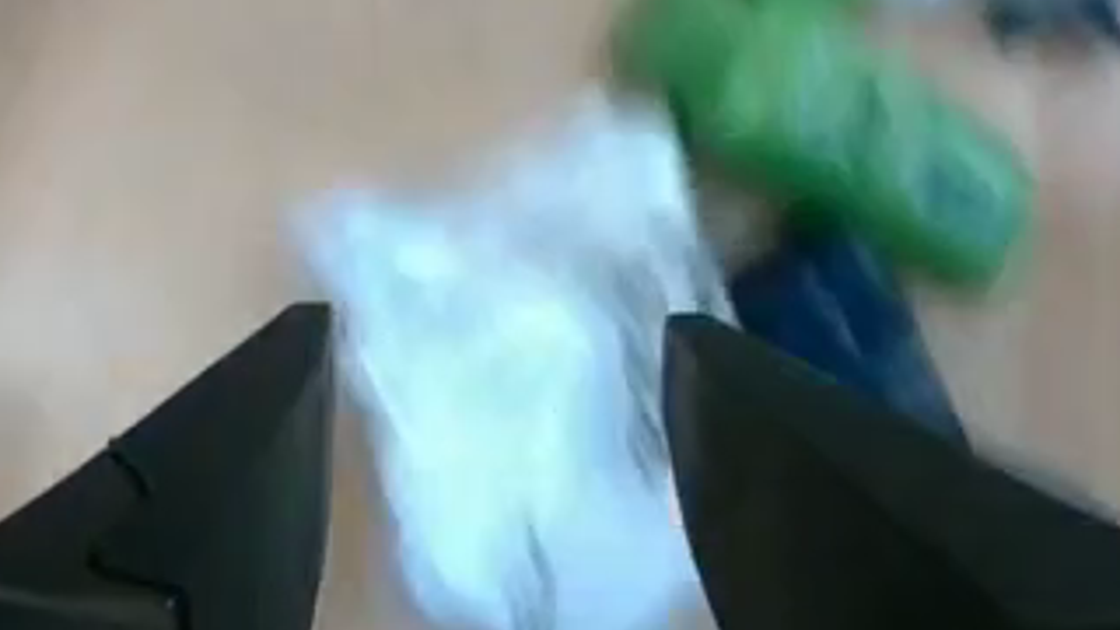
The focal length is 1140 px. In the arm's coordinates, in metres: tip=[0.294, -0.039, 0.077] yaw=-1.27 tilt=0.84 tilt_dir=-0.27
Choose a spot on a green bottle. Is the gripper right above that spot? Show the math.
Green bottle: pixel (813, 113)
Going straight down, the gripper lands at: (218, 421)
Offset right in the picture ≈ 0.099 m
Offset up in the picture ≈ 0.057 m
Picture right, in the arm's axes = (cos(yaw), sin(yaw)) = (cos(-1.27), sin(-1.27)) = (0.296, -0.955)
Picture up, in the arm's axes = (-sin(yaw), cos(yaw)) = (0.955, 0.296)
Move = offset right * picture right + offset up * picture up = 0.099 * (0.296, -0.955) + 0.057 * (0.955, 0.296) = (0.084, -0.078) m
Target = tip + move = (0.294, -0.039) + (0.084, -0.078) = (0.378, -0.117) m
Distance to move = sqrt(0.084^2 + (-0.078)^2) = 0.115 m
Lined up (within 0.02 m)? 0.115 >= 0.02, so no
